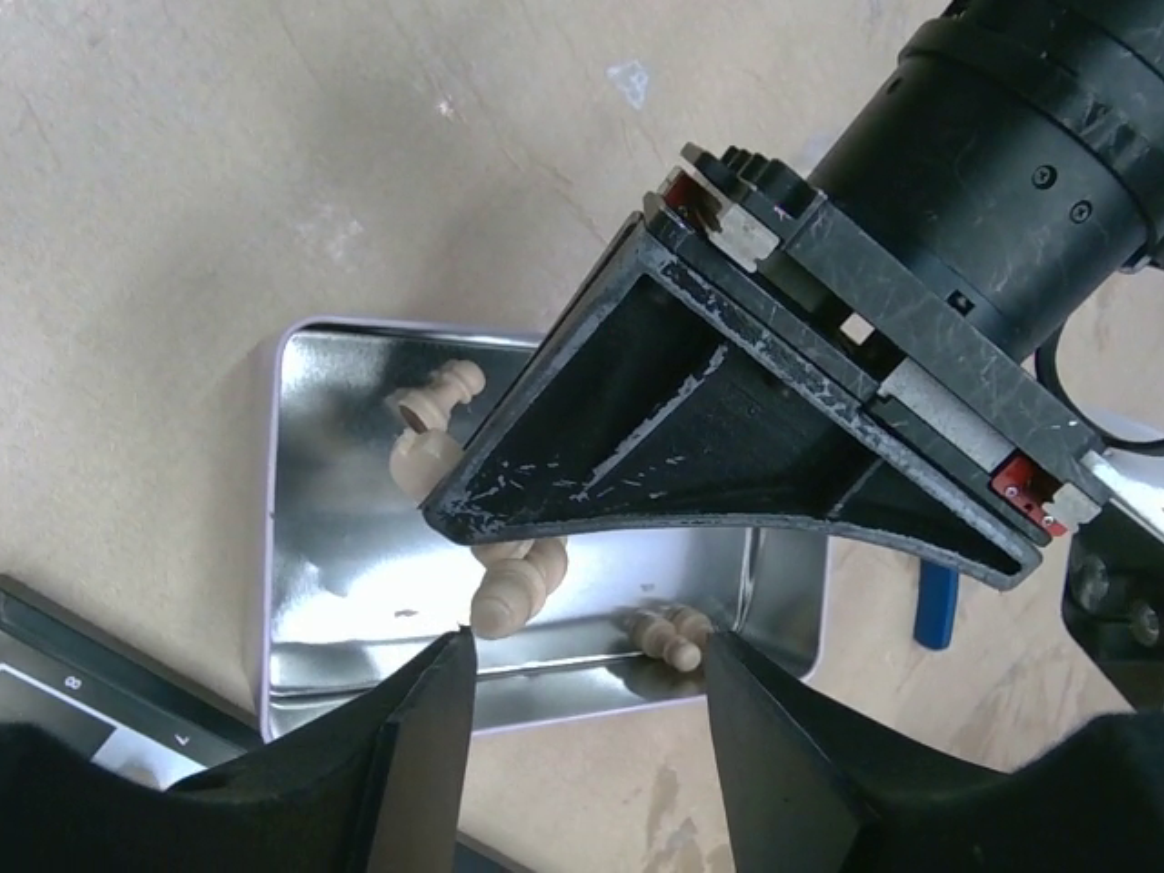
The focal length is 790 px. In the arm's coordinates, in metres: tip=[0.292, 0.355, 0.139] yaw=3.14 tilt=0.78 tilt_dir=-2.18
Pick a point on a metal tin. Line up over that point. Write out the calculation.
Metal tin: pixel (371, 581)
Going straight down, the gripper lands at: (520, 596)
Error right in the image ≈ -0.009 m
Error up in the image ≈ -0.019 m
Image right, in the arm's axes = (cos(yaw), sin(yaw)) = (cos(3.14), sin(3.14)) = (-1.000, 0.002)
Image up, in the arm's axes = (-sin(yaw), cos(yaw)) = (-0.002, -1.000)
Move = error right × image right + error up × image up = -0.009 × (-1.000, 0.002) + (-0.019) × (-0.002, -1.000) = (0.009, 0.019) m
Goal = tip + move = (0.292, 0.355) + (0.009, 0.019) = (0.301, 0.374) m
Distance to move = √(0.009² + 0.019²) = 0.021 m
Lined up to begin with (within 0.02 m)? 0.021 ≥ 0.02, so no
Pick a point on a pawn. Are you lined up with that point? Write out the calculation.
Pawn: pixel (426, 404)
Going straight down, the gripper lands at: (520, 596)
Error right in the image ≈ 0.008 m, ignoring height (the point only appears left of the landing spot because of the viewpoint)
Error up in the image ≈ 0.037 m
Image right, in the arm's axes = (cos(yaw), sin(yaw)) = (cos(3.14), sin(3.14)) = (-1.000, 0.002)
Image up, in the arm's axes = (-sin(yaw), cos(yaw)) = (-0.002, -1.000)
Move = error right × image right + error up × image up = 0.008 × (-1.000, 0.002) + 0.037 × (-0.002, -1.000) = (-0.008, -0.037) m
Goal = tip + move = (0.292, 0.355) + (-0.008, -0.037) = (0.284, 0.318) m
Distance to move = √((-0.008)² + (-0.037)²) = 0.038 m
Lined up (within 0.02 m)? 0.038 ≥ 0.02, so no
